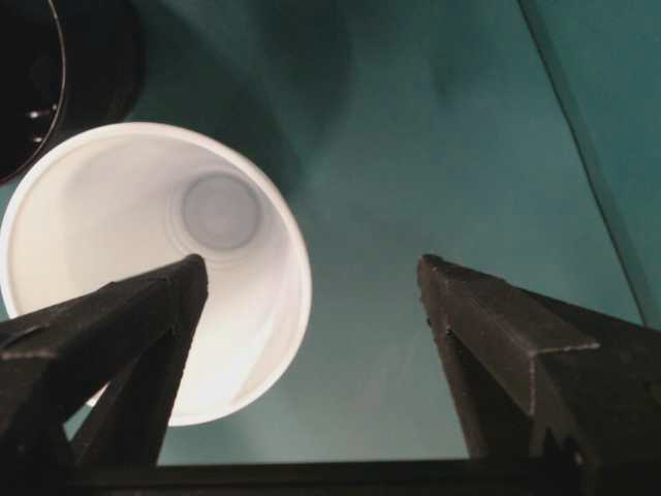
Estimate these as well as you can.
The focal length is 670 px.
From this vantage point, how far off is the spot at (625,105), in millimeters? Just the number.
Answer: 222
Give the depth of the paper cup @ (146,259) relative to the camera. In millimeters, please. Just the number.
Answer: 228
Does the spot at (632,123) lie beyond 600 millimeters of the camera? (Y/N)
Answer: N
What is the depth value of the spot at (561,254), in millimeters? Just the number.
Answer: 237
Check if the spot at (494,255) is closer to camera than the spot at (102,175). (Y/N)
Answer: N
